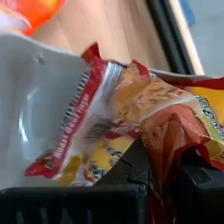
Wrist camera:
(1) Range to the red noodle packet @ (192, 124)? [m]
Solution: 0.077m
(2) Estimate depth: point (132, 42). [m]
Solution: 0.235m
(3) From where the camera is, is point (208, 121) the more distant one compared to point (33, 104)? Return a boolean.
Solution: False
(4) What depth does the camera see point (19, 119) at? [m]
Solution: 0.221m
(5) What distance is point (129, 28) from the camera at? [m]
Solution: 0.233m
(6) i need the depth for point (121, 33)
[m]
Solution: 0.232m
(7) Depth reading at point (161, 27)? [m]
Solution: 0.226m
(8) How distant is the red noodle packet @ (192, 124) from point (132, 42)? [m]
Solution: 0.180m
